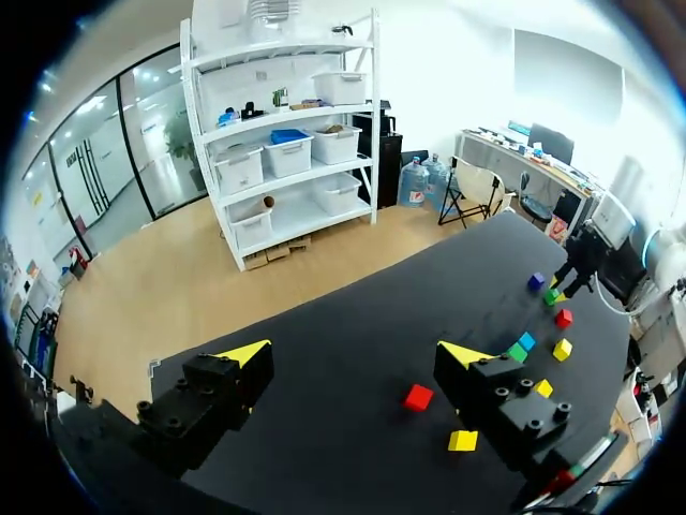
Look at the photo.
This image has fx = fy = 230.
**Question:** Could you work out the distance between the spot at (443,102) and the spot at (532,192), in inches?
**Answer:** 60.3 in

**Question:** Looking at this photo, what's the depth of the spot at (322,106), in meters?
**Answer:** 1.117 m

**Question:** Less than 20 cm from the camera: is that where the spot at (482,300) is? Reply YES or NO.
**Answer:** NO

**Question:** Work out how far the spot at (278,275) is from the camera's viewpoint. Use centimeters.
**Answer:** 145.9 cm

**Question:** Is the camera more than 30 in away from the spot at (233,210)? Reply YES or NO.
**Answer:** YES

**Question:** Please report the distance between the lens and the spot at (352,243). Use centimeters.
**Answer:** 168.9 cm

